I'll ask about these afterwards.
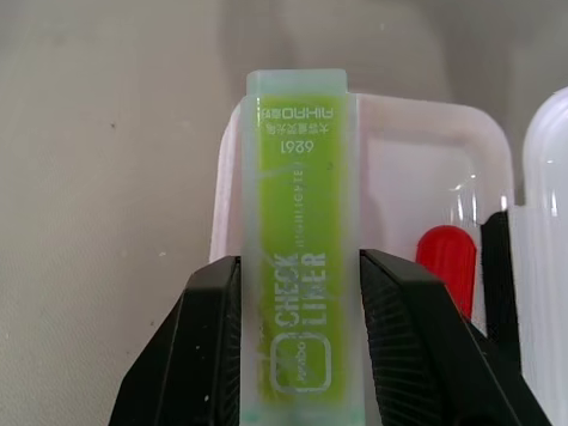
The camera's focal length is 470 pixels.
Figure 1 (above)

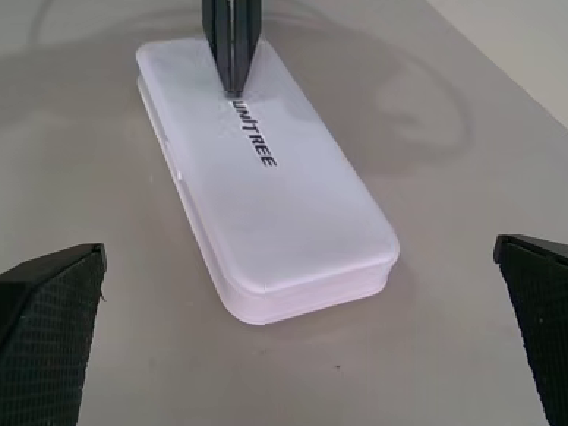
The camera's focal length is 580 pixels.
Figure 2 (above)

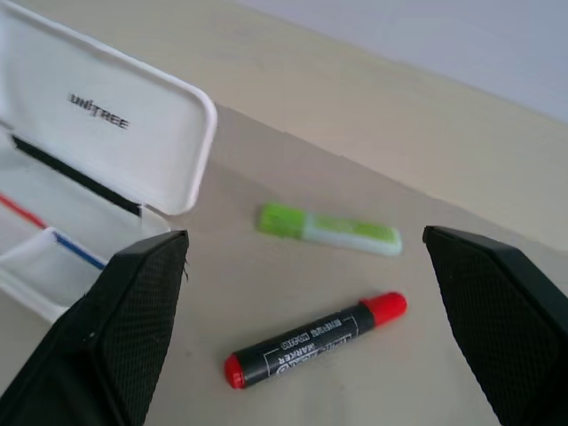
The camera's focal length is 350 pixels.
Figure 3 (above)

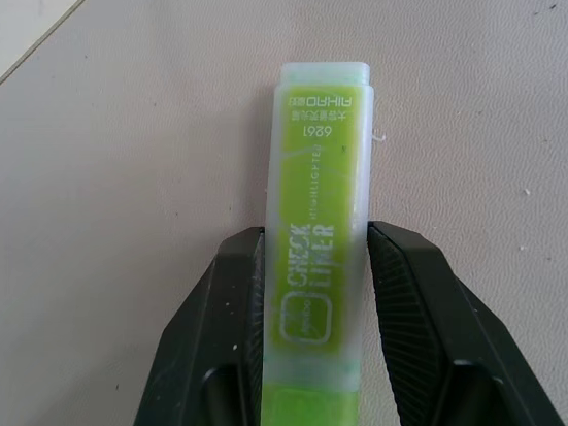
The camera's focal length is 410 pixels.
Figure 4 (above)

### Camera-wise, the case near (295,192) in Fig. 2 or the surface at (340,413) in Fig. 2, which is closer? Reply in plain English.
Looks like the surface at (340,413) in Fig. 2.

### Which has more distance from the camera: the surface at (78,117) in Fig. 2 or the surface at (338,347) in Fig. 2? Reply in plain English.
That's the surface at (78,117) in Fig. 2.

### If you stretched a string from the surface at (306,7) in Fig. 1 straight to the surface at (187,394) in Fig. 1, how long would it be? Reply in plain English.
164 mm

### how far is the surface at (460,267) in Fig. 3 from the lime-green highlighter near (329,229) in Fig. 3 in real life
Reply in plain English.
The distance is about 190 mm.

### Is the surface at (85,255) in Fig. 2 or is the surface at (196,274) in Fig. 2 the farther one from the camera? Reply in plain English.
Farther: the surface at (196,274) in Fig. 2

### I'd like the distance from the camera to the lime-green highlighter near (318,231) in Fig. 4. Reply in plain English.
That's 90 mm.

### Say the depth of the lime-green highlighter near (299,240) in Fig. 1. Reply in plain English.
It's 96 mm away.

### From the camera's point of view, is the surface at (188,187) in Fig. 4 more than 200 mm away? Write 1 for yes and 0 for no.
0

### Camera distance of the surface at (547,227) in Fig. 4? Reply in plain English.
Maybe 97 mm.

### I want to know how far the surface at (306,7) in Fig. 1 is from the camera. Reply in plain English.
Maybe 186 mm.

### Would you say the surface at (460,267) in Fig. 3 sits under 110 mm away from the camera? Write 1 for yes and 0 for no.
1

